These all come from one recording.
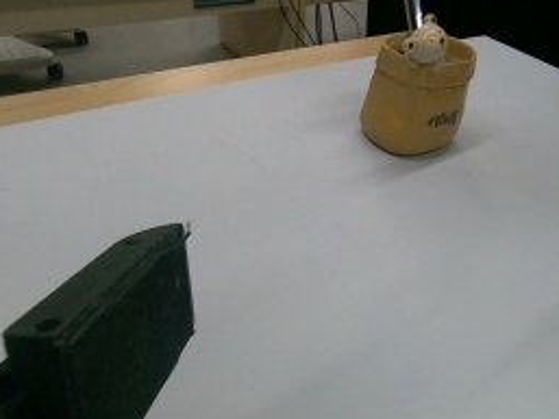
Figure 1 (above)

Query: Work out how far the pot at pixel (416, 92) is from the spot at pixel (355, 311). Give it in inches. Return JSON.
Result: {"value_in": 7.0}
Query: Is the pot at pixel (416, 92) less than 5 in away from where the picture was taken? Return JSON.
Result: {"value": false}
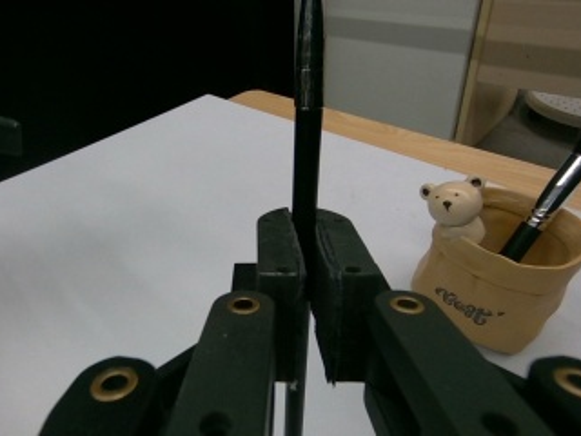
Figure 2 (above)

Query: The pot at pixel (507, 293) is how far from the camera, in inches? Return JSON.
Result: {"value_in": 8.6}
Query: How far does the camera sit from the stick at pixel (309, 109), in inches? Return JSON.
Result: {"value_in": 3.5}
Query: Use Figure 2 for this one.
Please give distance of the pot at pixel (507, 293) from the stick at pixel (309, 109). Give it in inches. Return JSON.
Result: {"value_in": 7.2}
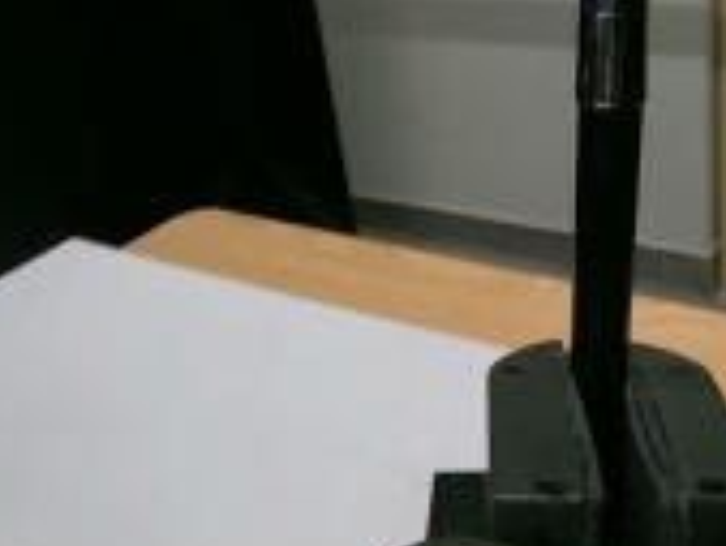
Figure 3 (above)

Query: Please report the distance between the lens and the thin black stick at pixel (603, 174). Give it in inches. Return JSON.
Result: {"value_in": 3.5}
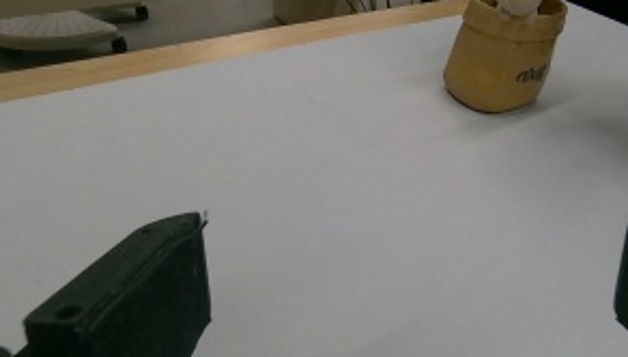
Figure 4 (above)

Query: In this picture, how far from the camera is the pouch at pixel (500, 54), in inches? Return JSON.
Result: {"value_in": 13.3}
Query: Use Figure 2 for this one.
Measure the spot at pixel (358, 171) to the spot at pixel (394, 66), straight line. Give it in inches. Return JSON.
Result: {"value_in": 46.6}
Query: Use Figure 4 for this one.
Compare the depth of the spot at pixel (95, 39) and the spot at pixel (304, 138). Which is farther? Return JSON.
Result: {"value": "spot at pixel (95, 39)"}
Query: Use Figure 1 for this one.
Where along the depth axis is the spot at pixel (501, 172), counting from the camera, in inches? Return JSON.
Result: {"value_in": 14.1}
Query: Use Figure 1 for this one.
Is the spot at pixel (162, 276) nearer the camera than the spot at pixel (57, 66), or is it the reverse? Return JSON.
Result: {"value": "spot at pixel (162, 276)"}
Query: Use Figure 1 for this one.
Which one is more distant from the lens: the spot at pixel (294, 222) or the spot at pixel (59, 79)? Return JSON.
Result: {"value": "spot at pixel (59, 79)"}
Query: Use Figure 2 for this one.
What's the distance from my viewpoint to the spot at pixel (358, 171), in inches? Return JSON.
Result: {"value_in": 16.9}
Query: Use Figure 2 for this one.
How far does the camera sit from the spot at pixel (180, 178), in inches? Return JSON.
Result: {"value_in": 17.4}
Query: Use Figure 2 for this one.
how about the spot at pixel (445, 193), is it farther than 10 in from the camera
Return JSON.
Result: {"value": false}
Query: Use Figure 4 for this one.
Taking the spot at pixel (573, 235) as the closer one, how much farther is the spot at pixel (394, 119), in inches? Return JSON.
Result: {"value_in": 3.9}
